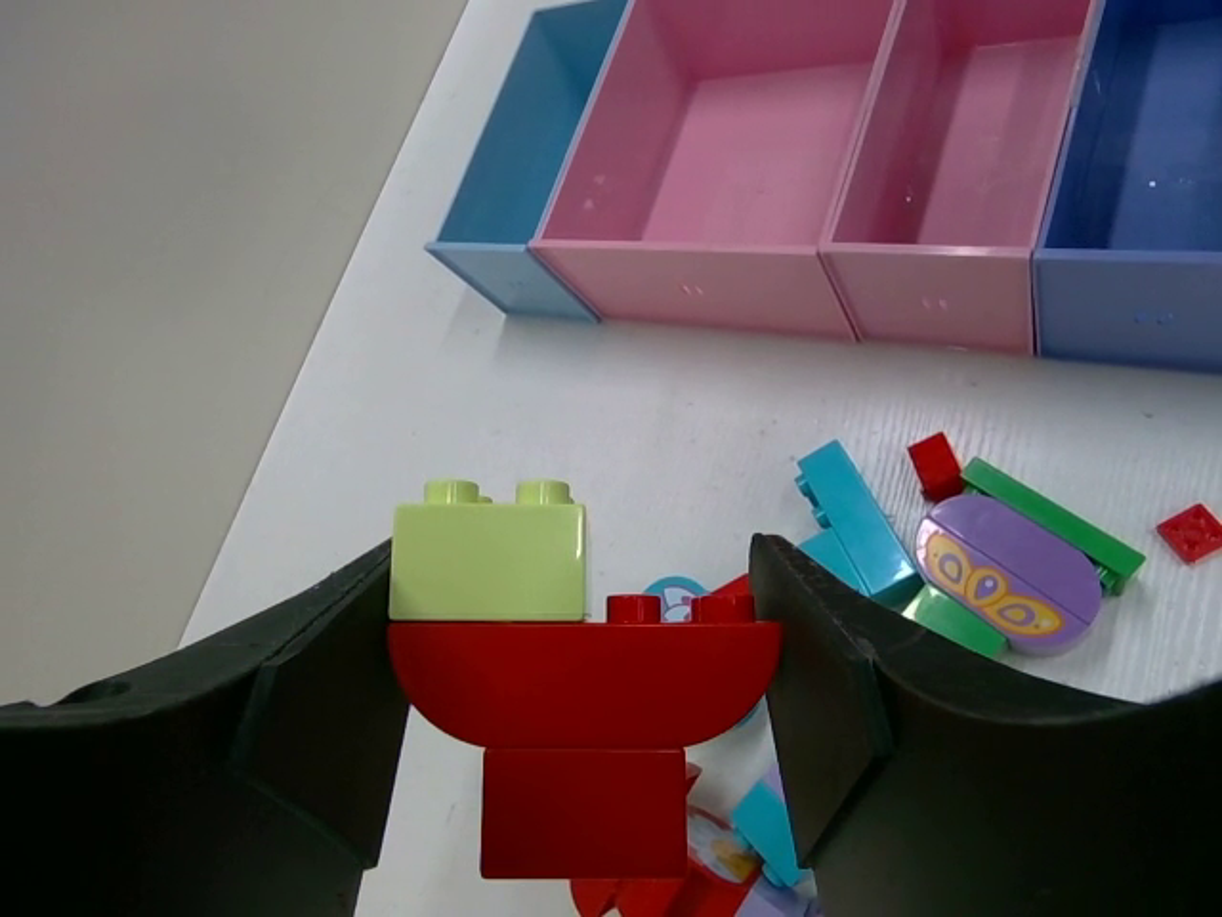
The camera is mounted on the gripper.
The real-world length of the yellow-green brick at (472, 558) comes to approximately 1.2 inches.
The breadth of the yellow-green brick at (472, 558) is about 0.8 inches.
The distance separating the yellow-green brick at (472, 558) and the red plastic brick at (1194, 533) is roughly 10.5 inches.
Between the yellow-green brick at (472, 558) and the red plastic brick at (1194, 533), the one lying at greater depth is the red plastic brick.
